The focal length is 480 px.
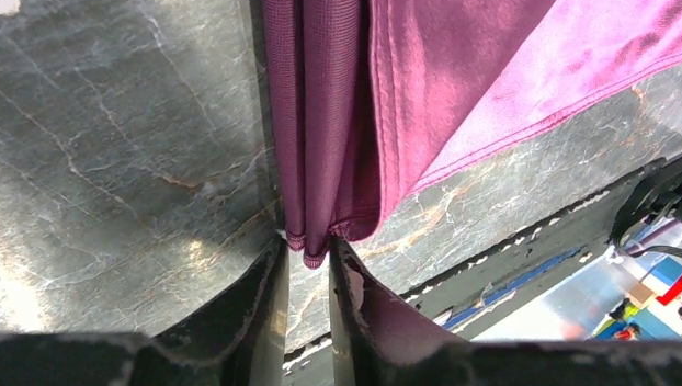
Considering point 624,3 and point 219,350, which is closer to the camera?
point 219,350

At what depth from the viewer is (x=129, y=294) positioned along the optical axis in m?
0.12

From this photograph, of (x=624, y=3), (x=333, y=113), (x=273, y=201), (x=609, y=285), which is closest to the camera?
(x=333, y=113)

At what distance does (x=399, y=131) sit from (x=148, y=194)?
0.07 metres

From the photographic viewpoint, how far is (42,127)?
8.2 cm

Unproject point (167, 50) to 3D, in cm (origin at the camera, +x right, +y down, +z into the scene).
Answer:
(-3.3, -2.7, 8.7)

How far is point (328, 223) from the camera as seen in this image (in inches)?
5.41

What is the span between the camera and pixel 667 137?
334mm

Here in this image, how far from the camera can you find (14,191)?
87 millimetres

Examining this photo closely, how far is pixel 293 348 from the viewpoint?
0.20 meters

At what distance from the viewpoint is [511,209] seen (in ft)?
0.82

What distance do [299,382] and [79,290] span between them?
144 mm

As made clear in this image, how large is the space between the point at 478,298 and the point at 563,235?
0.253 feet

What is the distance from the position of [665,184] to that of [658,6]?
241mm

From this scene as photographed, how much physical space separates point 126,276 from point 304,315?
8.6 centimetres

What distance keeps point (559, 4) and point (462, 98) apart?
43mm

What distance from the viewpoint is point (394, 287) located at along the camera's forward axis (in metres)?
0.23

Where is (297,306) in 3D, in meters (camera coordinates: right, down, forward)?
(-0.017, 0.044, 0.183)

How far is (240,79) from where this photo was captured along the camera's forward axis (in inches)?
3.99

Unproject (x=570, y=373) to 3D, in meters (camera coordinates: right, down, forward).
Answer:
(0.015, 0.012, 0.033)

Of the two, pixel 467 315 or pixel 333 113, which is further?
pixel 467 315

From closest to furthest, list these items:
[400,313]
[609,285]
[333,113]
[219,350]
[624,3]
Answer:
[219,350]
[400,313]
[333,113]
[624,3]
[609,285]

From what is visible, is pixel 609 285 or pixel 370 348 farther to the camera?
pixel 609 285
